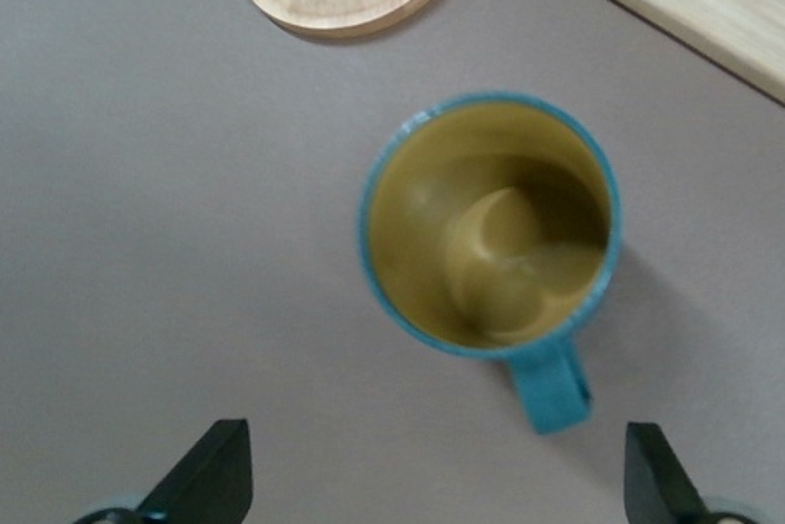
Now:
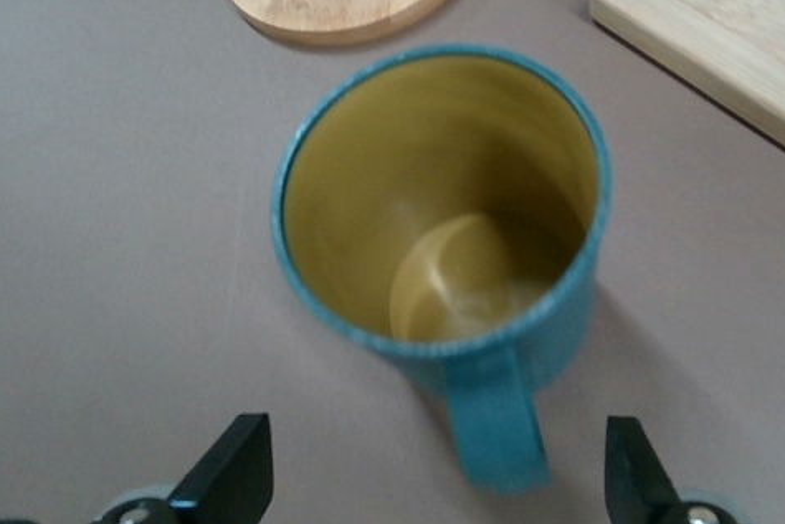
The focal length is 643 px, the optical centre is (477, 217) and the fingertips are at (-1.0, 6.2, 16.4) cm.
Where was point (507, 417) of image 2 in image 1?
[560, 384]
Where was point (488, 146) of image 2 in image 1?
[512, 148]
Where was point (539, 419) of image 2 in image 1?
[580, 360]
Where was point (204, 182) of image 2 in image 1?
[267, 182]
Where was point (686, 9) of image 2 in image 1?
out of view
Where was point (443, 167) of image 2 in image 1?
[477, 167]
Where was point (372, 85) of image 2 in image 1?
[413, 141]
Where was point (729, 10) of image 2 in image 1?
out of view
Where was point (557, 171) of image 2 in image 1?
[572, 166]
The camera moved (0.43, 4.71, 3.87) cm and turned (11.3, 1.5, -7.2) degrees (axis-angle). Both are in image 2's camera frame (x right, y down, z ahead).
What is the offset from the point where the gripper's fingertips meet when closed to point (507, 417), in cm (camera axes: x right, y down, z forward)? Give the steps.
In image 1: (560, 384)
Lens distortion: small
Without the rotation = (560, 384) rotated by (-11.3, -1.5, 7.2) degrees = (517, 537)
Disparity in y = 537 − 417 = 120 px
Pixels from centre = 537 − 217 = 320 px
Depth = (focal length × move down − pixels from centre × move ahead) ÷ disparity = (643 × 4.71 − 320 × 3.87) ÷ 120 = (3028.53 − 1238.4) ÷ 120 = 1790.13 ÷ 120 = 14.9 cm
Right of the camera = (x − centre x) × depth ÷ focal length = (507 − 477) × 14.9 ÷ 643 = 0.7 cm
Down from the camera = (y − centre y) × depth ÷ focal length = (417 − 217) × 14.9 ÷ 643 = 4.6 cm
From the fingertips = (right, down, depth) − fingertips = (0.7, 4.6, 14.9) − (-1.0, 6.2, 16.4) = (1.7, -1.6, -1.5) cm
Between the fingers? maybe
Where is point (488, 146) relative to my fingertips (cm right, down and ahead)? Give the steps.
In image 1: (512, 148)
Lens distortion: small
Without the rotation = (512, 148) rotated by (-11.3, -1.5, 7.2) degrees = (495, 279)
Disparity in y = 279 − 146 = 133 px
Pixels from centre = 279 − 217 = 62 px
Depth = (focal length × move down − pixels from centre × move ahead) ÷ disparity = (643 × 4.71 − 62 × 3.87) ÷ 133 = (3028.53 − 239.94) ÷ 133 = 2788.59 ÷ 133 = 21.0 cm
Right of the camera = (x − centre x) × depth ÷ focal length = (488 − 477) × 21.0 ÷ 643 = 0.4 cm
Down from the camera = (y − centre y) × depth ÷ focal length = (146 − 217) × 21.0 ÷ 643 = -2.3 cm
From the fingertips = (right, down, depth) − fingertips = (0.4, -2.3, 21.0) − (-1.0, 6.2, 16.4) = (1.4, -8.5, 4.6) cm
Between the fingers? no
